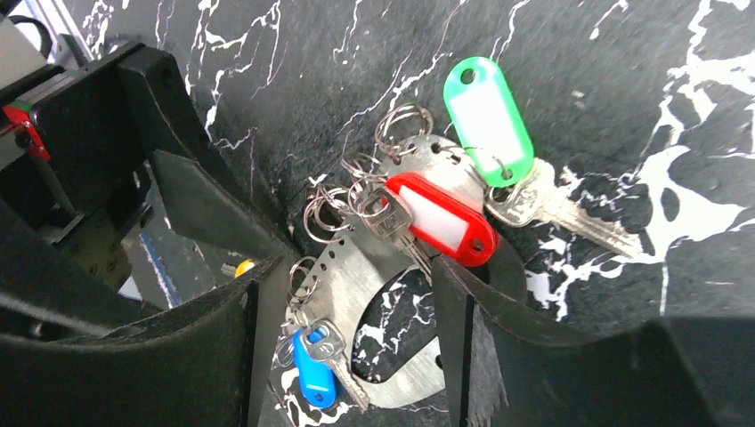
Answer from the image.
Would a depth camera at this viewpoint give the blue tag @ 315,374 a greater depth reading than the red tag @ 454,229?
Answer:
yes
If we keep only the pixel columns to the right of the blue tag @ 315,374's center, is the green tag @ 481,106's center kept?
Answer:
yes
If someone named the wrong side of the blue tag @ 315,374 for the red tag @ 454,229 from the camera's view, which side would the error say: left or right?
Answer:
left
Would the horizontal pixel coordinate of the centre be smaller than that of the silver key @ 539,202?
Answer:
yes
